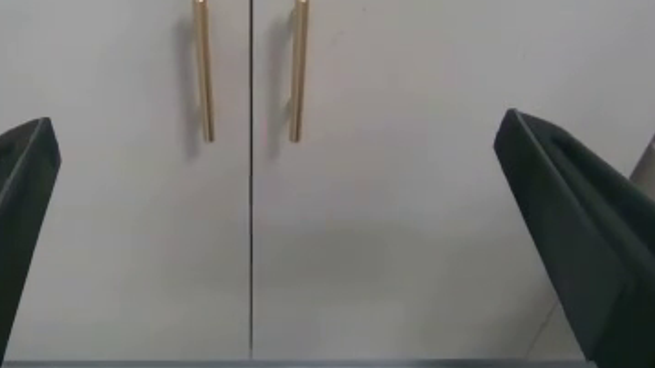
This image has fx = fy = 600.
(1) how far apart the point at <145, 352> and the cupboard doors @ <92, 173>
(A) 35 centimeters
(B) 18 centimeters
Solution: A
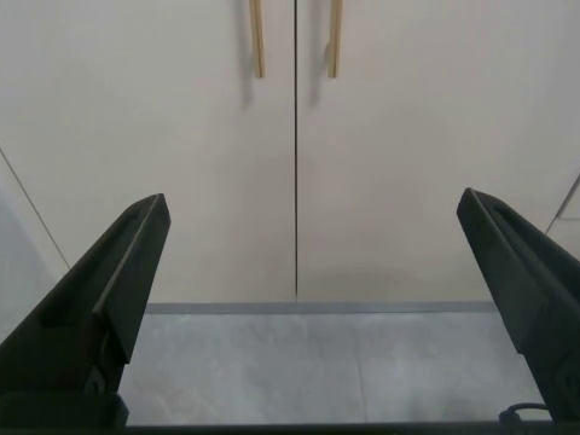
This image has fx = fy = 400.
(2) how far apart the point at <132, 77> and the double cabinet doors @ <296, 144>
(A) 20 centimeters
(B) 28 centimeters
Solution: A
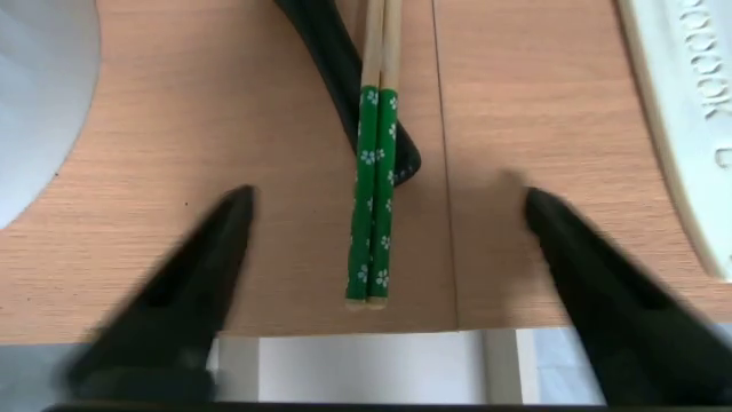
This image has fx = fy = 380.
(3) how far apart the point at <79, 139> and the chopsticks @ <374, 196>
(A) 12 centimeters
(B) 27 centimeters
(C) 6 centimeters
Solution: A
